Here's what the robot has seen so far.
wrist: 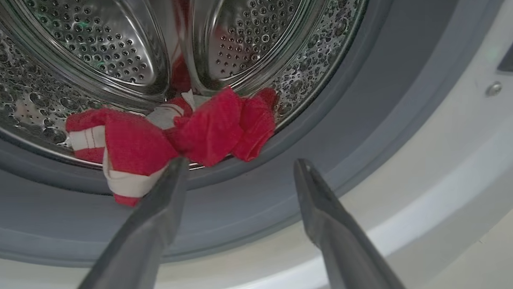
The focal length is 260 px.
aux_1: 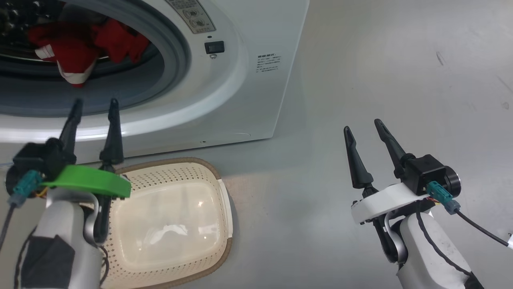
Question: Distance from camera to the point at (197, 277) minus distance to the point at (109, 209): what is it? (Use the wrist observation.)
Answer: about 4 centimetres

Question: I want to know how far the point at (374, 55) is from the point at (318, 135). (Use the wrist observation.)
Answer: about 6 centimetres

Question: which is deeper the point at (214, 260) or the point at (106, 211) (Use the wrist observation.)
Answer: the point at (214, 260)

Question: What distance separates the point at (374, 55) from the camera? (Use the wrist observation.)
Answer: about 14 centimetres

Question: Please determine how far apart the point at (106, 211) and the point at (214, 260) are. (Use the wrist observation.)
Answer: about 8 centimetres

